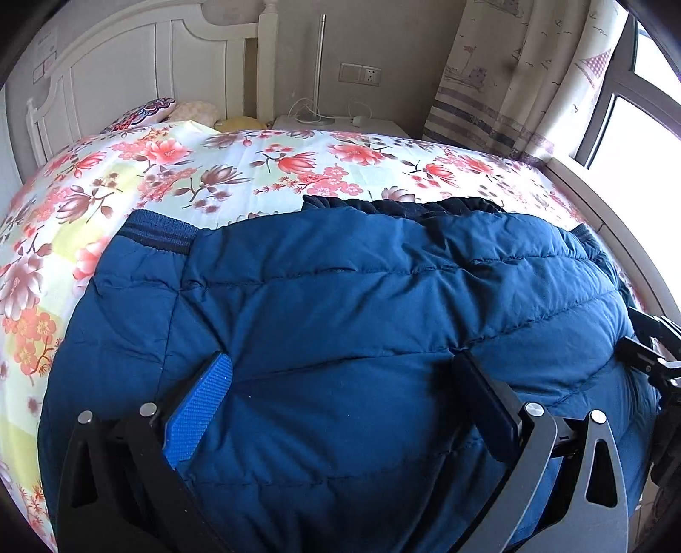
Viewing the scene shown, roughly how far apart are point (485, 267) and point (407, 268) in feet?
0.161

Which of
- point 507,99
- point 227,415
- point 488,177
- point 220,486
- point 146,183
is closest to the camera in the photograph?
point 220,486

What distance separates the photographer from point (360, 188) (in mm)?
279

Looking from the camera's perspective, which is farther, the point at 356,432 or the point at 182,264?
the point at 182,264

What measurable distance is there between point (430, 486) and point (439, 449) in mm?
17

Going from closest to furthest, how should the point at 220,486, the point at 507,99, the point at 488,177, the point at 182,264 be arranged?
1. the point at 220,486
2. the point at 182,264
3. the point at 488,177
4. the point at 507,99

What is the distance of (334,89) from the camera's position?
0.882 meters

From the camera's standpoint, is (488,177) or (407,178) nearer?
(407,178)

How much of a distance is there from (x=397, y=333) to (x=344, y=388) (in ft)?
0.117

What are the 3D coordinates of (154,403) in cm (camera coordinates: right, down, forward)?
(-6.5, 4.2, 6.6)

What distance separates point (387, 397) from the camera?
0.102 meters

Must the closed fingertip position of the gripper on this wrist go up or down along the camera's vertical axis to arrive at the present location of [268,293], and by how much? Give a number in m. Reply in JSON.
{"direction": "up", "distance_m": 0.029}

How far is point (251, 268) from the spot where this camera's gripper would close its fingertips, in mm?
65

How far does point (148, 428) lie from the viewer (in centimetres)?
5.3

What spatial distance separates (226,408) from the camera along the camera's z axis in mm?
99

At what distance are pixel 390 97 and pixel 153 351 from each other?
4.002 feet

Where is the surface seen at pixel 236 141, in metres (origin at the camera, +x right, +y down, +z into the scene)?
(-0.164, -0.217, 0.344)

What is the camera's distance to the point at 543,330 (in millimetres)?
114

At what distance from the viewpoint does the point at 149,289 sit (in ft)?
0.387

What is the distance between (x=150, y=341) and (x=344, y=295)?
10.3cm

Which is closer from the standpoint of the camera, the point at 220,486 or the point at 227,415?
the point at 220,486

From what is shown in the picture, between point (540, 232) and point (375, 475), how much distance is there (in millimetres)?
200

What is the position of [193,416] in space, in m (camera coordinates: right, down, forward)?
(-0.053, 0.048, 0.073)

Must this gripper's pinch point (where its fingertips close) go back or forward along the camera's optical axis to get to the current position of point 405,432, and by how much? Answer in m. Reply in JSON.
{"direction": "back", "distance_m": 0.036}

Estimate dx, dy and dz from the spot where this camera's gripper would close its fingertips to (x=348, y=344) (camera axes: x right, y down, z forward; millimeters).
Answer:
(3, -7, -16)

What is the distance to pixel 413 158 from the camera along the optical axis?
1.189 feet

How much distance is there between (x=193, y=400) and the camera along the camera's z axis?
76 mm
